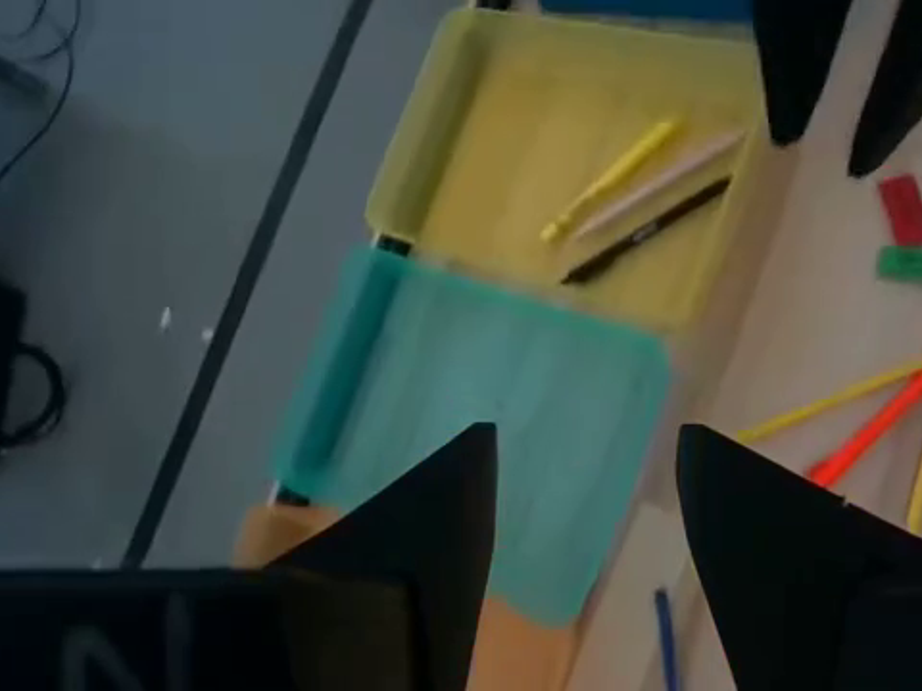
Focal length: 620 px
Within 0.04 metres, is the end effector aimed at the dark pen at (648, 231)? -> Nope
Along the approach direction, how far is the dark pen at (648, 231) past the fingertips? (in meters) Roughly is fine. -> ~0.36 metres
